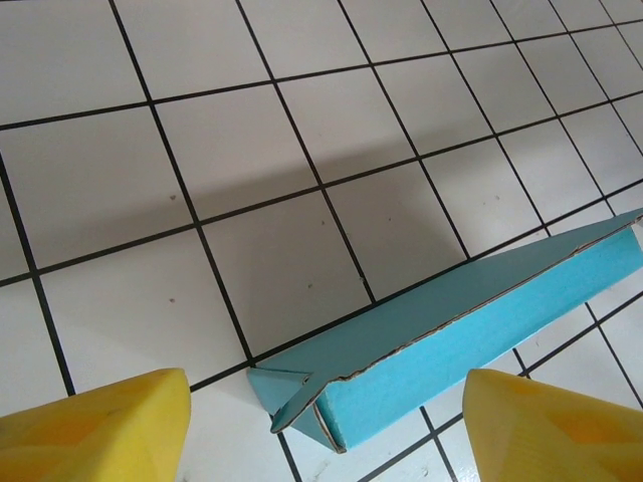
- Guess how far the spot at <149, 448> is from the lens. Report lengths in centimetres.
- 7.3 centimetres
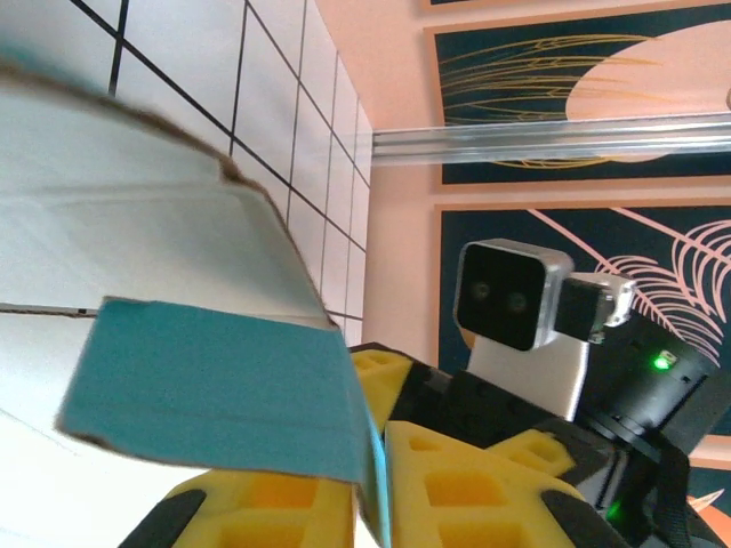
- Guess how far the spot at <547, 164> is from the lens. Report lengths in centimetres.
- 68.3 centimetres
